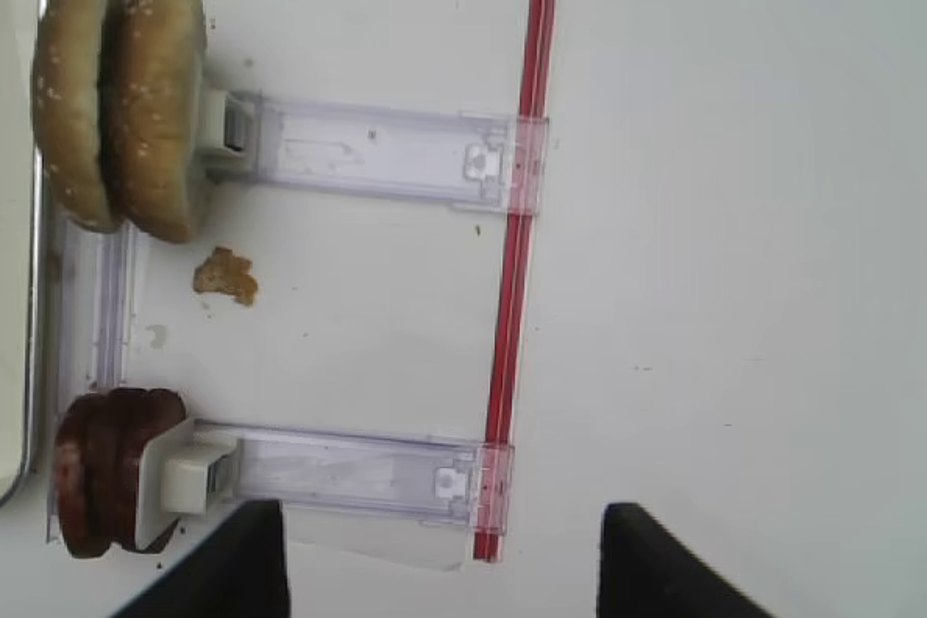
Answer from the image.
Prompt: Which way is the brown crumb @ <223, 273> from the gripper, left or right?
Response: Left.

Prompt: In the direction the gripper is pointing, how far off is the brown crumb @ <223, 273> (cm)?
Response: 21cm.

